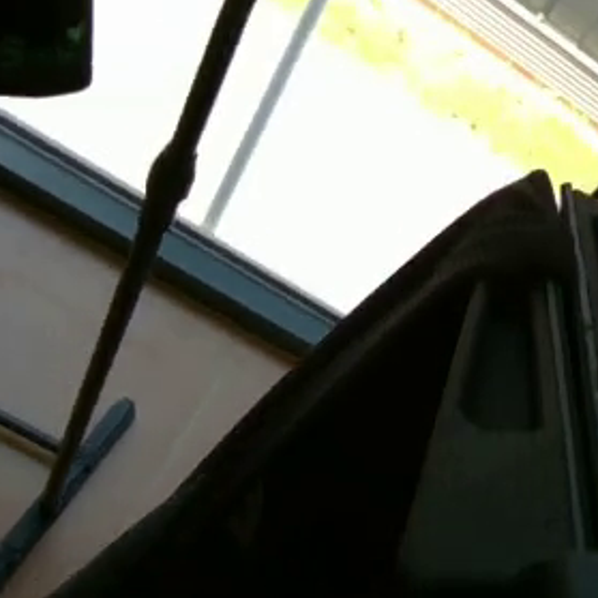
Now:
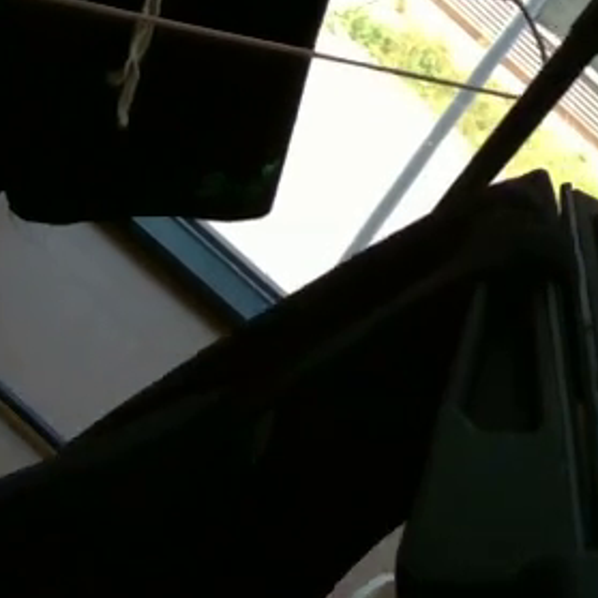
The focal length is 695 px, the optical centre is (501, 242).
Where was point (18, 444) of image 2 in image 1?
out of view
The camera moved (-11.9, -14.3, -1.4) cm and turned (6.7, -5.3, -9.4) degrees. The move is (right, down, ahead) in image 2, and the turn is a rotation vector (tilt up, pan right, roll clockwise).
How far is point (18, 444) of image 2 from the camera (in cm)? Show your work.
Same point in image 1: out of view, so can't triangulate
Estimated depth ≈ 105.3 cm
